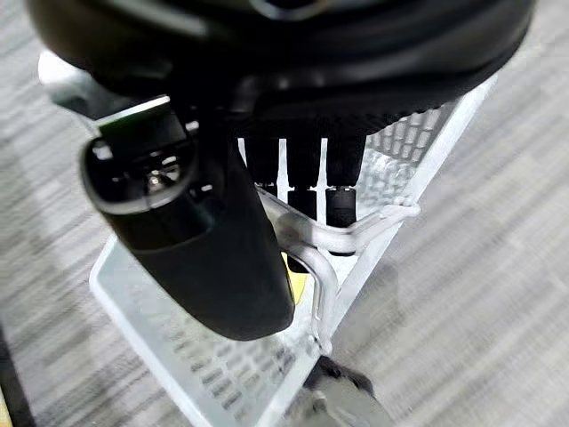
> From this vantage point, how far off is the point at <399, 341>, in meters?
about 0.556 meters
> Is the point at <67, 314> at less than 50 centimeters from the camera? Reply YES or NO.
NO
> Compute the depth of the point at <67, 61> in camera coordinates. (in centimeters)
about 4.3 centimeters
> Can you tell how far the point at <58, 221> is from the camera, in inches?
about 29.2 inches
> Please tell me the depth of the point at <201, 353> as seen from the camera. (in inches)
about 11.1 inches
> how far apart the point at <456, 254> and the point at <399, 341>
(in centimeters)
about 22.7 centimeters
